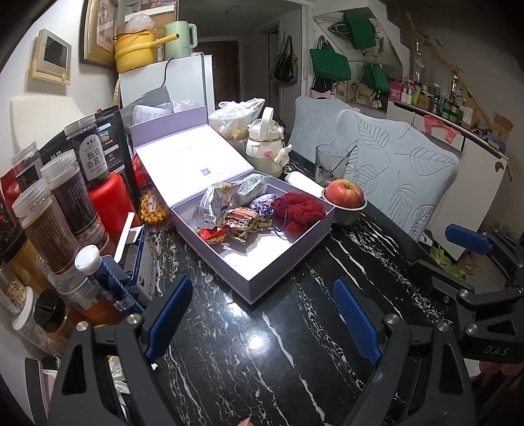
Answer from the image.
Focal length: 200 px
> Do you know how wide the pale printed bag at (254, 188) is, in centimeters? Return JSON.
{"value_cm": 4.3}
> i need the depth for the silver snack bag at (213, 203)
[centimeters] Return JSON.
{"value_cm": 34.6}
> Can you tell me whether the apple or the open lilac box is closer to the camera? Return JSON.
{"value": "open lilac box"}
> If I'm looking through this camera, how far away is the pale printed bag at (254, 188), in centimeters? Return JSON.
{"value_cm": 40.4}
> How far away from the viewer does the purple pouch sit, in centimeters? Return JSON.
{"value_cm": 37.4}
